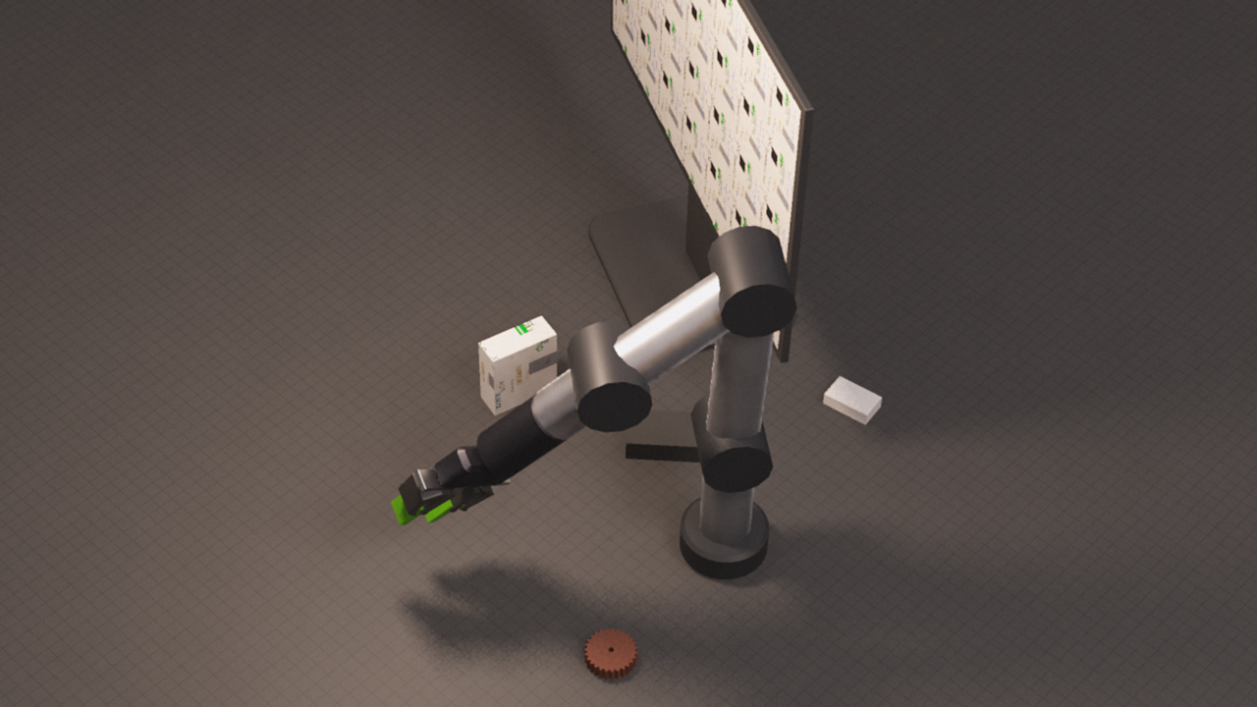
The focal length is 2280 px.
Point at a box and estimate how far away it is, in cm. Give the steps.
Pixel: (517, 364)
Edges: (480, 382), (556, 349)
Size in pixels = √((556 − 480)² + (382 − 349)²) = 83 px
Physical size ≈ 8.3 cm
Distance = focal length × physical size / size in pixels = 2280 × 8.3 / 83 = 228.0 cm
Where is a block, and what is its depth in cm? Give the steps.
Pixel: (852, 400)
Edges: (829, 388), (875, 412)
Size in pixels = √((875 − 829)² + (412 − 388)²) = 52 px
Physical size ≈ 5.3 cm
Distance = focal length × physical size / size in pixels = 2280 × 5.3 / 52 = 232.4 cm
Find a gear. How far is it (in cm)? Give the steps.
Pixel: (611, 654)
Edges: (584, 654), (636, 654)
Size in pixels = 636 − 584 = 52 px
Physical size ≈ 4.8 cm
Distance = focal length × physical size / size in pixels = 2280 × 4.8 / 52 = 210.5 cm
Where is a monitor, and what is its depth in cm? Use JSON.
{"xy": [717, 143], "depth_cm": 222.1}
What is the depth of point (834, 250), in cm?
247.9
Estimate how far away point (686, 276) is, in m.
2.435
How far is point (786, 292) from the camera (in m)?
1.896
